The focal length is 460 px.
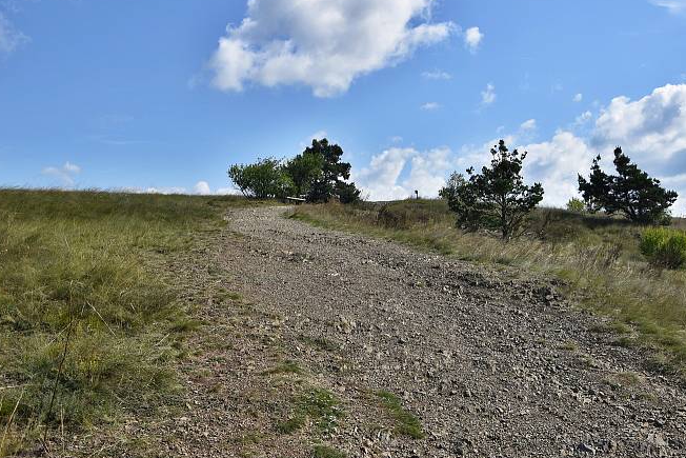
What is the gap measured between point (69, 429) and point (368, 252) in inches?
360

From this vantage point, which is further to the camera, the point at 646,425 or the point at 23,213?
the point at 23,213

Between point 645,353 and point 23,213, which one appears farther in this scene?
point 23,213

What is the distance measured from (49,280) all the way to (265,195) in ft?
106

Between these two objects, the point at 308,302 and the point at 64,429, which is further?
the point at 308,302

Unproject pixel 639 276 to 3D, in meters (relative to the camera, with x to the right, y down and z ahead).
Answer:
(6.72, 1.07, 10.51)

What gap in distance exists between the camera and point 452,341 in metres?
6.62

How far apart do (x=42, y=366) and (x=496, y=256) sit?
31.8ft

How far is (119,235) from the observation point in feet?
38.4

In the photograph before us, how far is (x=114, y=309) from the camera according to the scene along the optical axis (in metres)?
6.39

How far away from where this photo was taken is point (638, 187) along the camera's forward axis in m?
41.8

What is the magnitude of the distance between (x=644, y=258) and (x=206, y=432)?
94.3 ft

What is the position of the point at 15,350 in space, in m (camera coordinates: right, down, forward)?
(-3.59, 1.32, 5.12)

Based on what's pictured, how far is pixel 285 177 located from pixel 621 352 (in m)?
36.1

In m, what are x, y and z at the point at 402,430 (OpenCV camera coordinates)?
(0.55, 1.85, 4.33)

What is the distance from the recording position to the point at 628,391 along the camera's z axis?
204 inches

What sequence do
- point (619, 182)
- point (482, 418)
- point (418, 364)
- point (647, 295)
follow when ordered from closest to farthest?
point (482, 418) < point (418, 364) < point (647, 295) < point (619, 182)

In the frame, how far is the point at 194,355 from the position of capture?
5455 mm

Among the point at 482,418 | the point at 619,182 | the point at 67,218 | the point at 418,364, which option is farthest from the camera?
the point at 619,182

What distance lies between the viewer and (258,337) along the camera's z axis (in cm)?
614

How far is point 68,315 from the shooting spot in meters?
6.18

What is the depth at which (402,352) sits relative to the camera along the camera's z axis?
614cm

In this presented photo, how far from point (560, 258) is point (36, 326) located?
10850 mm
